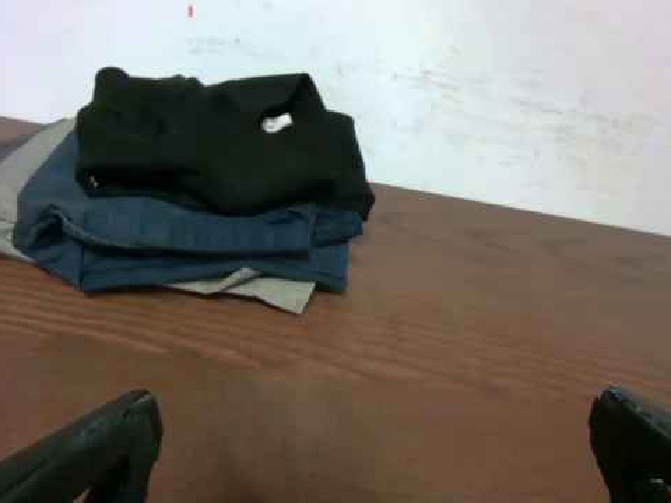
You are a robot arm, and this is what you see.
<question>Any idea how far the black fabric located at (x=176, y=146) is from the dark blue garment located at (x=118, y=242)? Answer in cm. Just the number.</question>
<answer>8.9</answer>
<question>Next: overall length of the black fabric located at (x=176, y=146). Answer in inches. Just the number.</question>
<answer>8.8</answer>
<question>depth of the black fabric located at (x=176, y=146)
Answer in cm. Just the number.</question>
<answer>35.0</answer>
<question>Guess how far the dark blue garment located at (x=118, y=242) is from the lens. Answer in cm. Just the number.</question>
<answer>30.8</answer>
